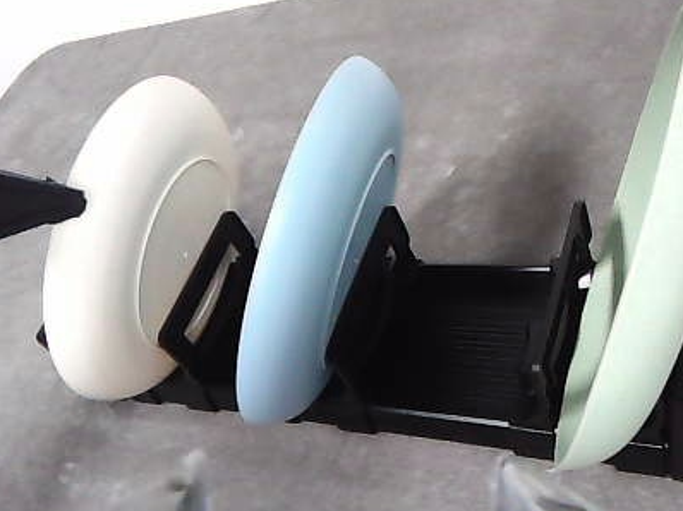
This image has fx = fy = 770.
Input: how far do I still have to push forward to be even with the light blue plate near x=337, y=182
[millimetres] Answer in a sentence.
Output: The forward distance from the fingertips along the gripper's pointing direction to the light blue plate near x=337, y=182 is 211 millimetres.
